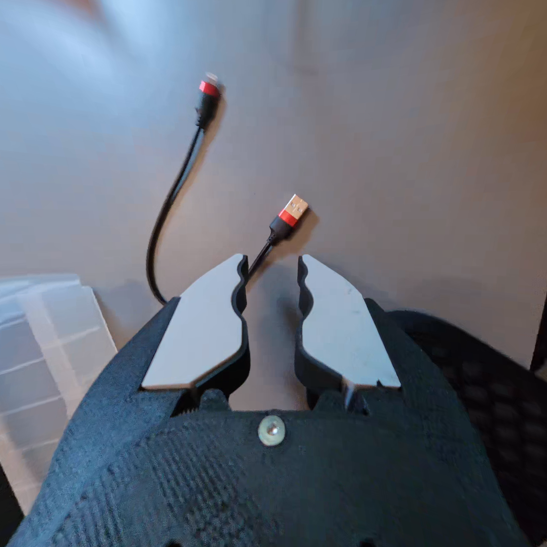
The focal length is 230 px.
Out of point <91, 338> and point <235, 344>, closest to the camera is point <235, 344>.
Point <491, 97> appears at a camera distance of 14 cm.
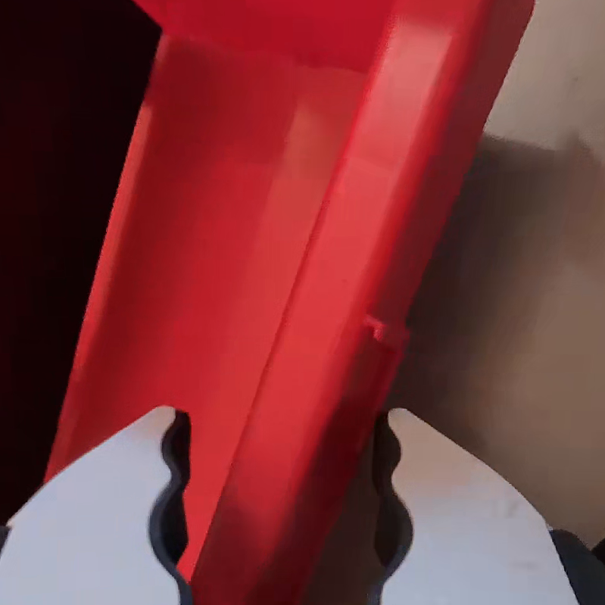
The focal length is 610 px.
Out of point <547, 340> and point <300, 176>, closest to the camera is point <547, 340>.
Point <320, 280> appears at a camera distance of 11 cm.
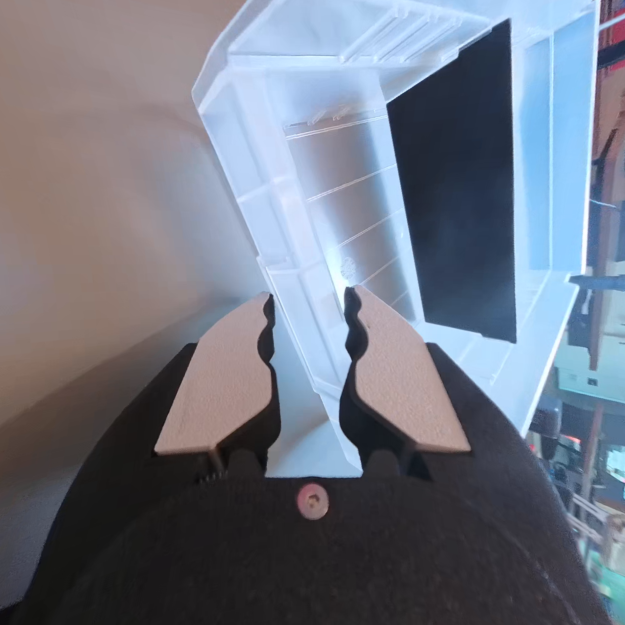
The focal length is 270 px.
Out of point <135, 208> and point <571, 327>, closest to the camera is point <135, 208>.
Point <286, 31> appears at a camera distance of 9 cm.
